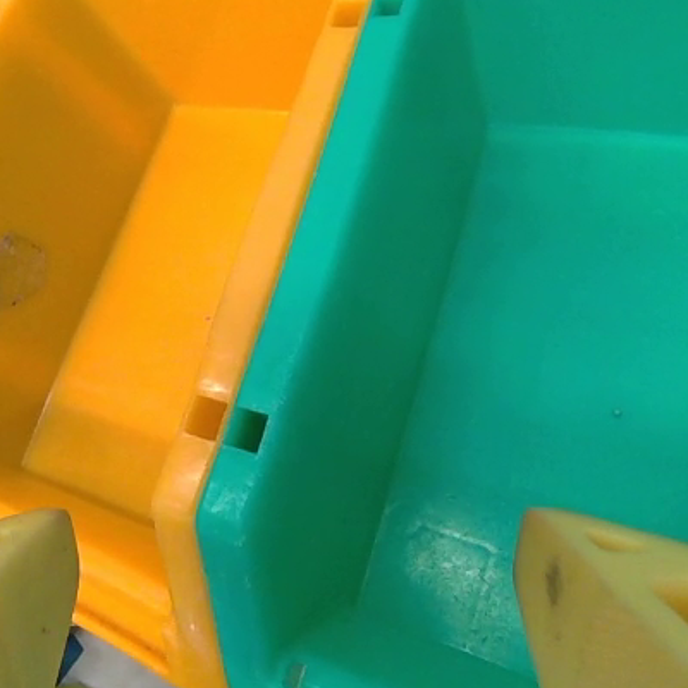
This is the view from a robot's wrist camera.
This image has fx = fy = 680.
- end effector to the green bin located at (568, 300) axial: 8.9 centimetres.
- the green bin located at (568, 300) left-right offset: 7.2 centimetres right.
